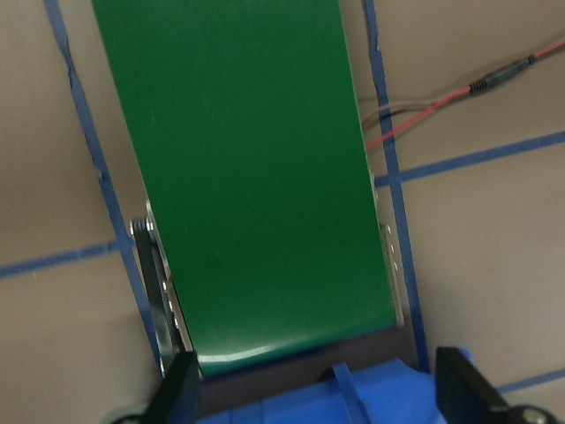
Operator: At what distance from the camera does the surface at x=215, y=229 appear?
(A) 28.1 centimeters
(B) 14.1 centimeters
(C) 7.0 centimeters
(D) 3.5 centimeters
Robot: A
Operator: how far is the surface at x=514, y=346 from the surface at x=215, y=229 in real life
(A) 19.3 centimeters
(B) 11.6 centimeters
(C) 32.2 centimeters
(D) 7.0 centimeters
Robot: C
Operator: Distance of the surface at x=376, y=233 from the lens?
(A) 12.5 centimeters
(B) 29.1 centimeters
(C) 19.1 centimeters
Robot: B
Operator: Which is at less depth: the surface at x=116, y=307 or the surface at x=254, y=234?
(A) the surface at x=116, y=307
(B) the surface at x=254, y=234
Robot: B
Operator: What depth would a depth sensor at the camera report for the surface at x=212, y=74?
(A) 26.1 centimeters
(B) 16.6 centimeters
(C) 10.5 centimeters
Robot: A
